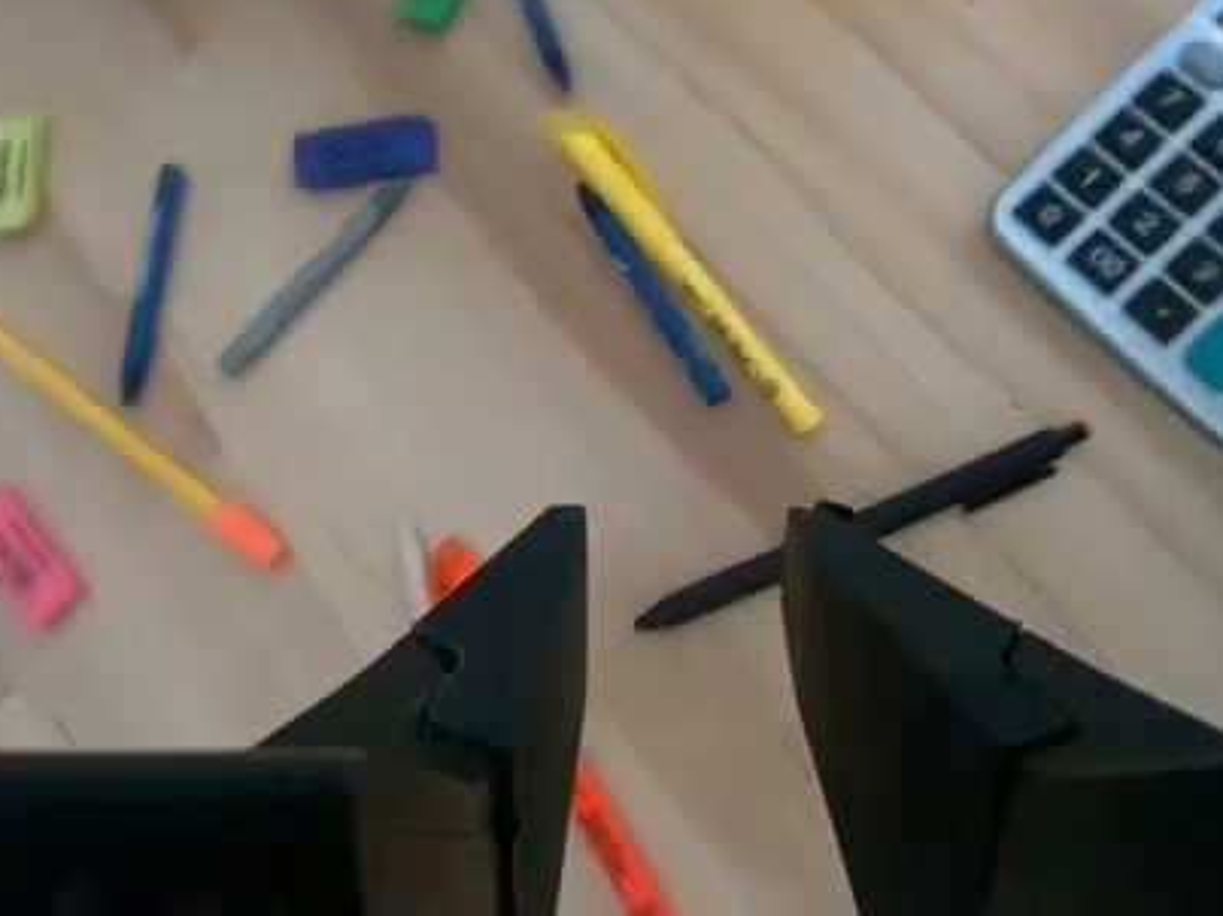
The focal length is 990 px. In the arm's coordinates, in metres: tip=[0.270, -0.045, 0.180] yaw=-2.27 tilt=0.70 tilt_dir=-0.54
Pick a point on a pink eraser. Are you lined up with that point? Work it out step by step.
Pink eraser: at (25, 562)
Spot straight below the gripper: (722, 650)
Gap right in the picture ≈ -0.218 m
Gap up in the picture ≈ 0.026 m
Picture right, in the arm's axes = (cos(yaw), sin(yaw)) = (cos(-2.27), sin(-2.27)) = (-0.644, -0.765)
Picture up, in the arm's axes = (-sin(yaw), cos(yaw)) = (0.765, -0.644)
Move = gap right × picture right + gap up × picture up = -0.218 × (-0.644, -0.765) + 0.026 × (0.765, -0.644) = (0.160, 0.150) m
New position = tip + move = (0.270, -0.045) + (0.160, 0.150) = (0.430, 0.105) m
Length of the move = √(0.160² + 0.150²) = 0.219 m
Lined up (within 0.02 m)? 0.219 ≥ 0.02, so no
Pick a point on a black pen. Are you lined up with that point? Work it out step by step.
Black pen: at (1018, 465)
Spot straight below the gripper: (722, 650)
Gap right in the picture ≈ 0.090 m
Gap up in the picture ≈ 0.052 m
Picture right, in the arm's axes = (cos(yaw), sin(yaw)) = (cos(-2.27), sin(-2.27)) = (-0.644, -0.765)
Picture up, in the arm's axes = (-sin(yaw), cos(yaw)) = (0.765, -0.644)
Move = gap right × picture right + gap up × picture up = 0.090 × (-0.644, -0.765) + 0.052 × (0.765, -0.644) = (-0.018, -0.102) m
New position = tip + move = (0.270, -0.045) + (-0.018, -0.102) = (0.252, -0.147) m
Length of the move = √((-0.018)² + (-0.102)²) = 0.104 m
Lined up (within 0.02 m)? 0.104 ≥ 0.02, so no
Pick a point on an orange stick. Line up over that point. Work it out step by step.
Orange stick: at (620, 844)
Spot straight below the gripper: (722, 650)
Gap right in the picture ≈ -0.029 m
Gap up in the picture ≈ -0.053 m
Picture right, in the arm's axes = (cos(yaw), sin(yaw)) = (cos(-2.27), sin(-2.27)) = (-0.644, -0.765)
Picture up, in the arm's axes = (-sin(yaw), cos(yaw)) = (0.765, -0.644)
Move = gap right × picture right + gap up × picture up = -0.029 × (-0.644, -0.765) + (-0.053) × (0.765, -0.644) = (-0.022, 0.056) m
New position = tip + move = (0.270, -0.045) + (-0.022, 0.056) = (0.248, 0.011) m
Length of the move = √((-0.022)² + 0.056²) = 0.060 m
Lined up before moving (within 0.02 m)? 0.060 ≥ 0.02, so no
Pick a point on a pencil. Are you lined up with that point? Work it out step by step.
Pencil: at (235, 523)
Spot straight below the gripper: (722, 650)
Gap right in the picture ≈ -0.149 m
Gap up in the picture ≈ 0.038 m
Picture right, in the arm's axes = (cos(yaw), sin(yaw)) = (cos(-2.27), sin(-2.27)) = (-0.644, -0.765)
Picture up, in the arm's axes = (-sin(yaw), cos(yaw)) = (0.765, -0.644)
Move = gap right × picture right + gap up × picture up = -0.149 × (-0.644, -0.765) + 0.038 × (0.765, -0.644) = (0.125, 0.090) m
New position = tip + move = (0.270, -0.045) + (0.125, 0.090) = (0.395, 0.045) m
Length of the move = √(0.125² + 0.090²) = 0.154 m
Lined up (within 0.02 m)? 0.154 ≥ 0.02, so no
